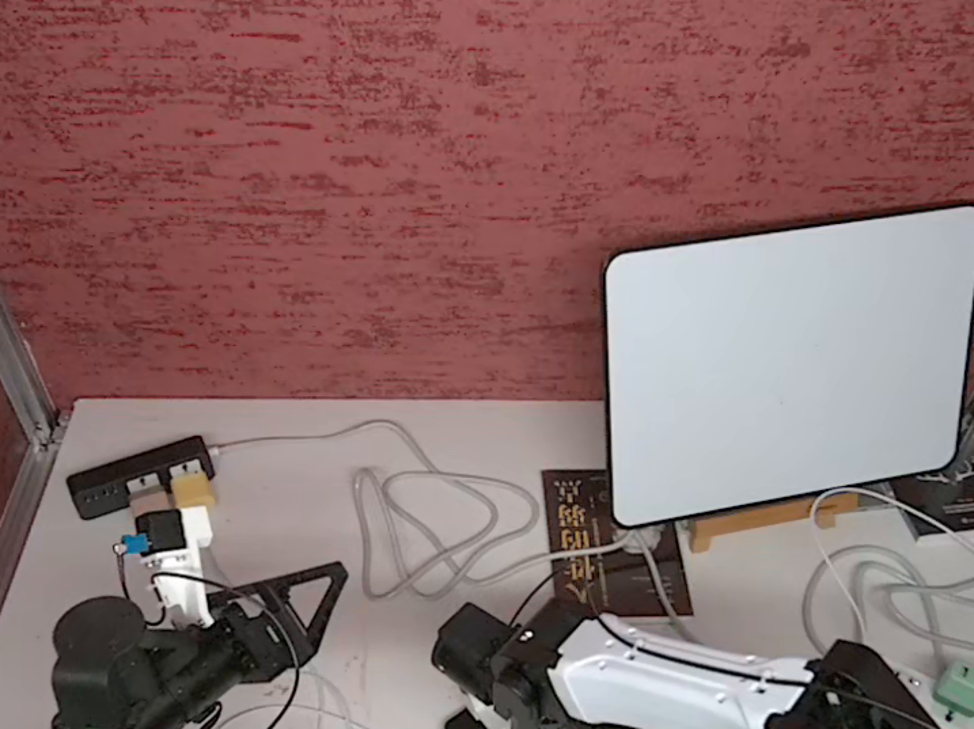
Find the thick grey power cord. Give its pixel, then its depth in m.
(370, 565), 1.094 m
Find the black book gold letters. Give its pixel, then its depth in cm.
(639, 576), 106.9 cm
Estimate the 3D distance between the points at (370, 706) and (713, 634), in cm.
36.6
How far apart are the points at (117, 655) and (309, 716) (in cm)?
38.5
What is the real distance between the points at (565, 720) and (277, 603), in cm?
22.0
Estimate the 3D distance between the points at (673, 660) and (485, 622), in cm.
20.7
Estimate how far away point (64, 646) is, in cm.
61.9
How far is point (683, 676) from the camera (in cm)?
60.3
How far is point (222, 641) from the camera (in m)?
0.717
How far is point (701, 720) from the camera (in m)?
0.590
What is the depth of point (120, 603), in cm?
64.6
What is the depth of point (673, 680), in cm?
60.6
